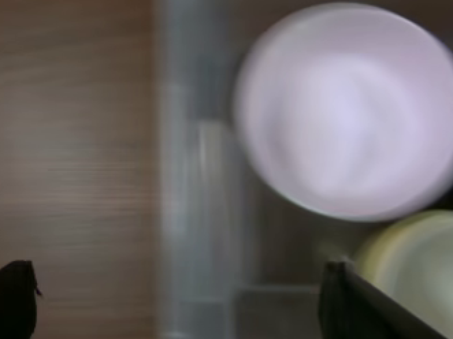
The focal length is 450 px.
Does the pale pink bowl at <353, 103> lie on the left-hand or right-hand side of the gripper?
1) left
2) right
2)
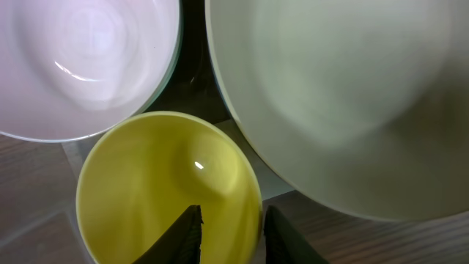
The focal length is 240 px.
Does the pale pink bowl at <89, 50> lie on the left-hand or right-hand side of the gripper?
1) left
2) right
1)
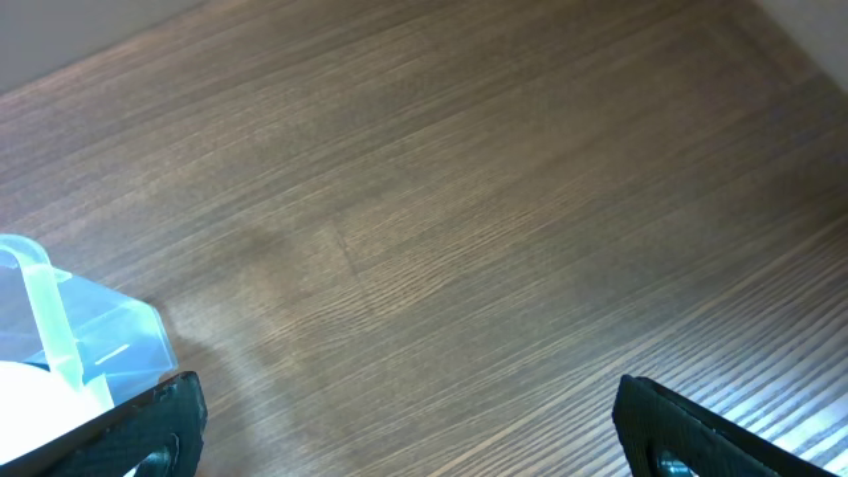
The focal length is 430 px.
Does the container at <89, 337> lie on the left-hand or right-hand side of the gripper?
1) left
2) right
1)
